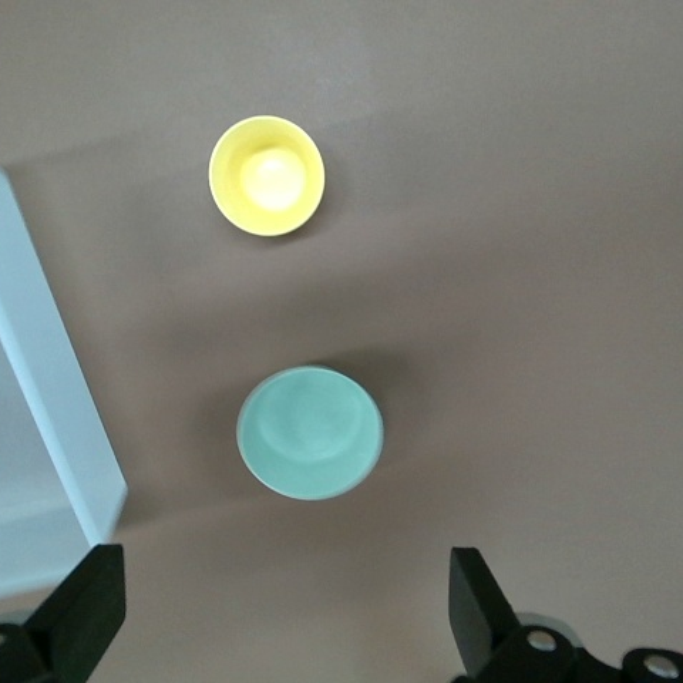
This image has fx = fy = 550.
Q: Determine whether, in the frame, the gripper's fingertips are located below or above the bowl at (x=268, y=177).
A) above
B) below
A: B
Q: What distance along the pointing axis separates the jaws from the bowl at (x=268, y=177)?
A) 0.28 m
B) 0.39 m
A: A
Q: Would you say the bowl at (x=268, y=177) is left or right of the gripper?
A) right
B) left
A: B
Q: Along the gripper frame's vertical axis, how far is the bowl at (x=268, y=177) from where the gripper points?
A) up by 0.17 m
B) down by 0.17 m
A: A
